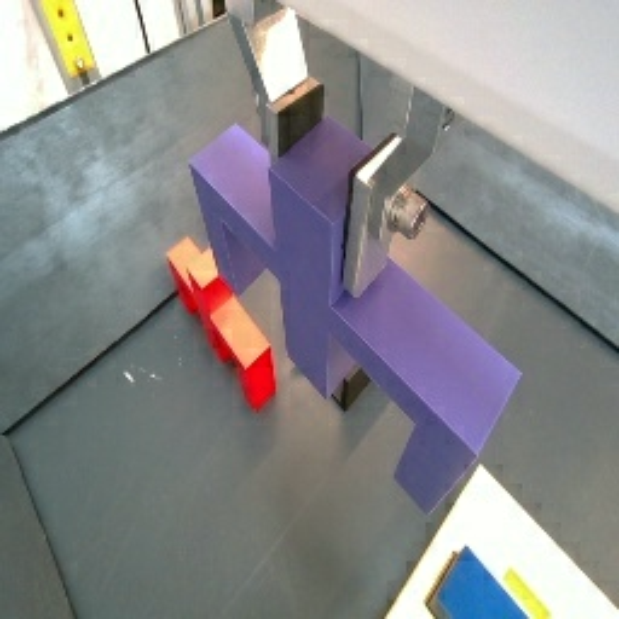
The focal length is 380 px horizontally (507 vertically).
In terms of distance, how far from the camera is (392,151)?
11.5cm

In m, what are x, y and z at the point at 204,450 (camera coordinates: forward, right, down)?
(0.388, -0.101, 0.107)

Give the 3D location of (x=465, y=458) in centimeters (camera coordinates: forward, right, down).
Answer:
(13.3, 5.8, 3.9)

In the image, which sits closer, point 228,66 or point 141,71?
point 141,71

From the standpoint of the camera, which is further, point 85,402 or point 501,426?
point 85,402

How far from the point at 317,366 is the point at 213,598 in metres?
0.224

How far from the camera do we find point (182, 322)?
46.4 centimetres

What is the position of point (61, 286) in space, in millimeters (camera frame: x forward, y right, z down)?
(422, -270, -22)

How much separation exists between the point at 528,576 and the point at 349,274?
0.258 meters

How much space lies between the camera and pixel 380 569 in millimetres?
332

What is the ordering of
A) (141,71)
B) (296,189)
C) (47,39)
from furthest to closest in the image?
(47,39)
(141,71)
(296,189)

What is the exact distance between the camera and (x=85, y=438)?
39.7cm

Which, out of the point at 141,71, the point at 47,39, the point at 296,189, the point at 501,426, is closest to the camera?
the point at 296,189

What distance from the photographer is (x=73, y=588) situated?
0.332 m

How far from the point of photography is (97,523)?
0.357m

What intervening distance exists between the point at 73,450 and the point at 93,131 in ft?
0.894

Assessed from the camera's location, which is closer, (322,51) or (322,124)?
(322,124)

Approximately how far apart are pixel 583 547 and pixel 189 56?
592mm

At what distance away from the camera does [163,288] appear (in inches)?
18.53

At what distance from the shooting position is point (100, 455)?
1.274 ft

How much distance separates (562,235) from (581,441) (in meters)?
0.187

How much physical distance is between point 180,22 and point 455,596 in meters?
1.215

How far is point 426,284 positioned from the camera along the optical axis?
48.0 cm
